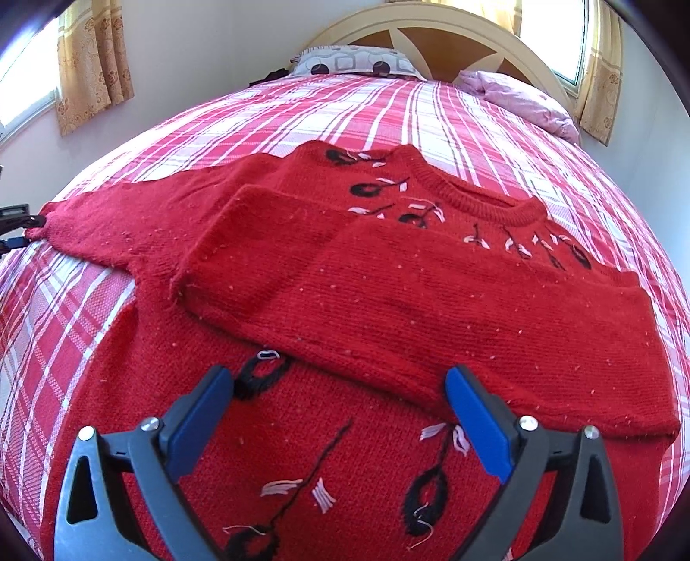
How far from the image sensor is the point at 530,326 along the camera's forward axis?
117mm

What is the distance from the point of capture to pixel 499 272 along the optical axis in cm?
14.1

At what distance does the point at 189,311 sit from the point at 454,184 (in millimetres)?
241

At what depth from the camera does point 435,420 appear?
9.6cm

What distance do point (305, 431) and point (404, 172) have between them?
8.44 inches

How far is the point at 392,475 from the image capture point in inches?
3.22

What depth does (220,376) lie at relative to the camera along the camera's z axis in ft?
0.306

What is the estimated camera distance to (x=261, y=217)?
15.3 cm

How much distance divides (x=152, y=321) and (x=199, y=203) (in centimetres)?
11.7

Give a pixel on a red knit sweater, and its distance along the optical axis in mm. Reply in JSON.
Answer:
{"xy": [302, 432], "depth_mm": 92}

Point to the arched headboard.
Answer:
[431, 25]

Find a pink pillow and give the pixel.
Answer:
(521, 102)

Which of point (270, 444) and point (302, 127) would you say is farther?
point (302, 127)

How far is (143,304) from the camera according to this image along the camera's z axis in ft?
0.403

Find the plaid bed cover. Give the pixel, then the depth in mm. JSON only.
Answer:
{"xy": [496, 130], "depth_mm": 437}

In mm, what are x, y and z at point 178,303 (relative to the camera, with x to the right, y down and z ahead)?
(-84, 4, 123)

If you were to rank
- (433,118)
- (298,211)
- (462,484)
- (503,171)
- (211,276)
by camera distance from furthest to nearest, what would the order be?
1. (433,118)
2. (503,171)
3. (298,211)
4. (211,276)
5. (462,484)

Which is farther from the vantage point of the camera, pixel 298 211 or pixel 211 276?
pixel 298 211

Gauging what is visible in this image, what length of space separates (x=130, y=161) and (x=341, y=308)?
1.467ft

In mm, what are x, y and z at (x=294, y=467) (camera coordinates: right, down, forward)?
(-16, 64, 83)

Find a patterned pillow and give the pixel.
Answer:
(353, 62)

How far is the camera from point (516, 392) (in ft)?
0.316
